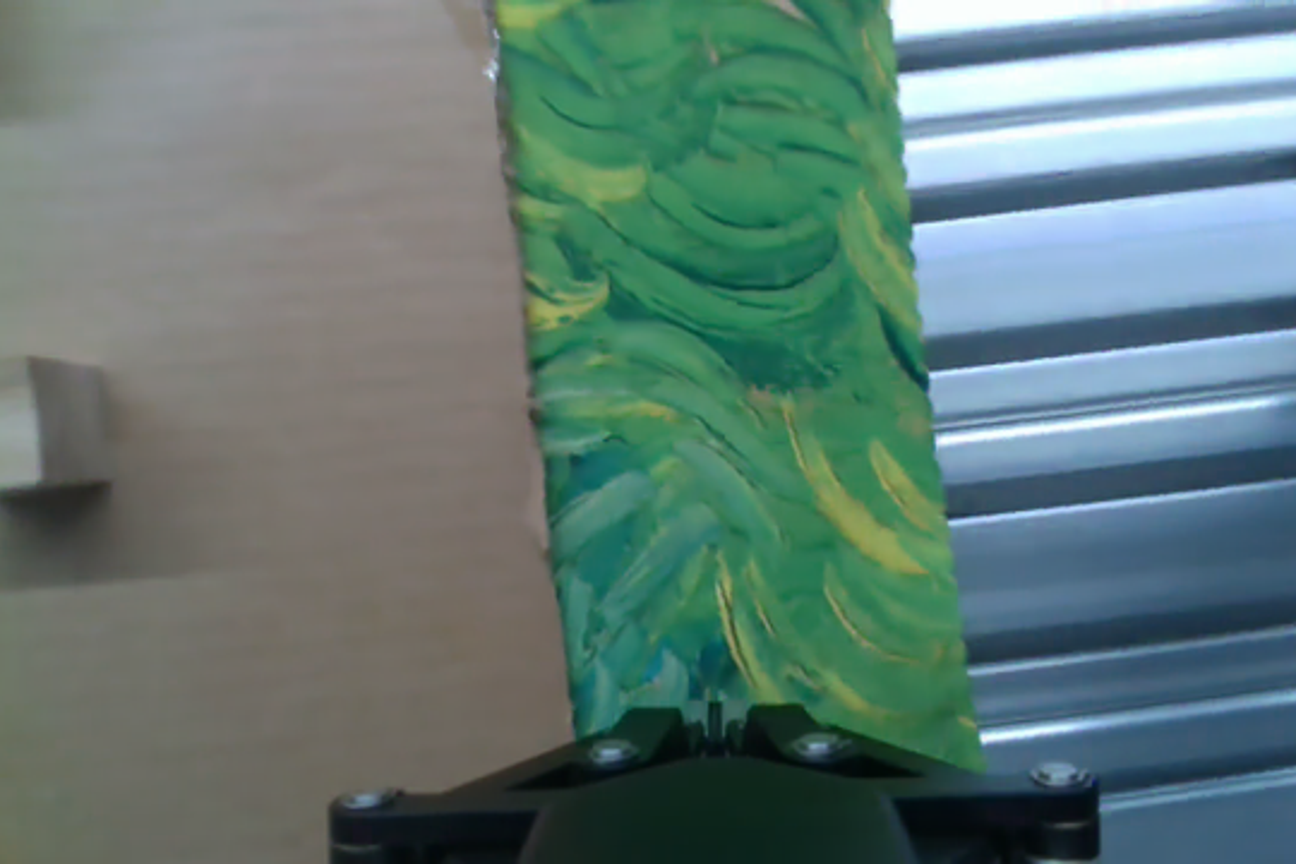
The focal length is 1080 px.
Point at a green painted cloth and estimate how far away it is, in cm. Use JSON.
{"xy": [716, 361], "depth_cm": 28.5}
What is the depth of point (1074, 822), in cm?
11.6
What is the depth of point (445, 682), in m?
0.276
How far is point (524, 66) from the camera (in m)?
0.282
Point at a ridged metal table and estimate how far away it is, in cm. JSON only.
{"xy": [1208, 481], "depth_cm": 29.1}
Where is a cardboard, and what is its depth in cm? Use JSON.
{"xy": [246, 241], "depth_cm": 27.3}
